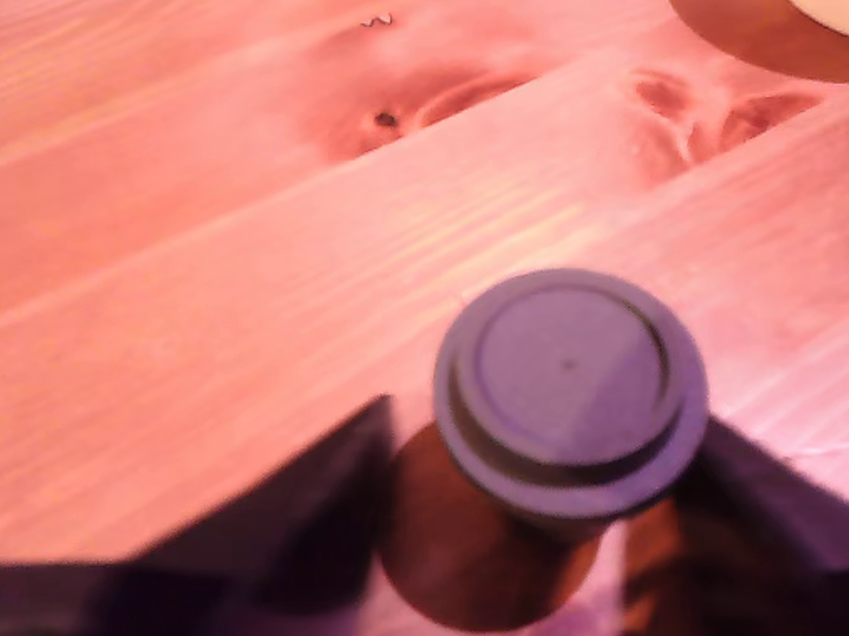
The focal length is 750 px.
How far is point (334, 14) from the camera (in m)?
0.215
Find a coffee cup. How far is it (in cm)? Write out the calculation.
Location: (573, 390)
Edges: (466, 309), (673, 481)
Span in pixels = √((673 - 466)² + (481 - 309)²) = 269 px
Physical span ≈ 3.7 cm
Distance from the camera = focal length · physical span / span in pixels = 750 · 3.7 / 269 = 10.3 cm
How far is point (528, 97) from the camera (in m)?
0.191
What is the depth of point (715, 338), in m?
0.147
